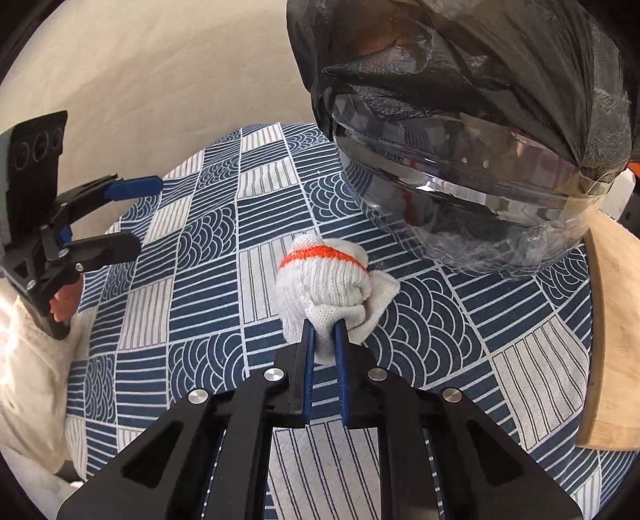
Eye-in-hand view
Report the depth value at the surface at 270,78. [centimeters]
45.3
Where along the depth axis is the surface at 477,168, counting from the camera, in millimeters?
79
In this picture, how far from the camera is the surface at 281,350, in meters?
0.095
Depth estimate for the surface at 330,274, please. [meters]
0.125
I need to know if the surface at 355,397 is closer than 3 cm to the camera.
no
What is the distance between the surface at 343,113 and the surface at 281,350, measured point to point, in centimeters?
11.9
